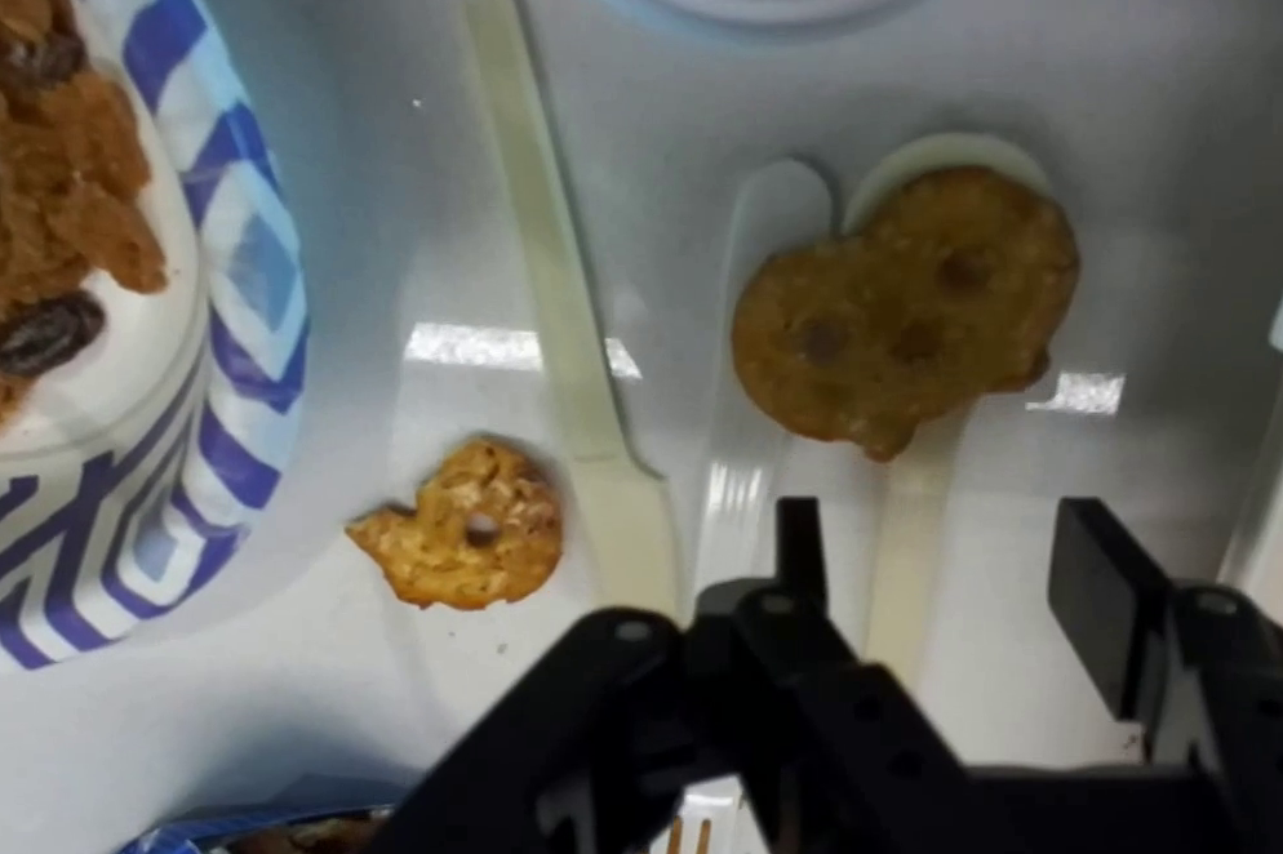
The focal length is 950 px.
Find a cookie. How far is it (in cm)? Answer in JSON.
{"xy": [454, 563], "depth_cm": 18.8}
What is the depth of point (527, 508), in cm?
18.4
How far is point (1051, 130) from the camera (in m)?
0.160
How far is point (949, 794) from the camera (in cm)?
8.3
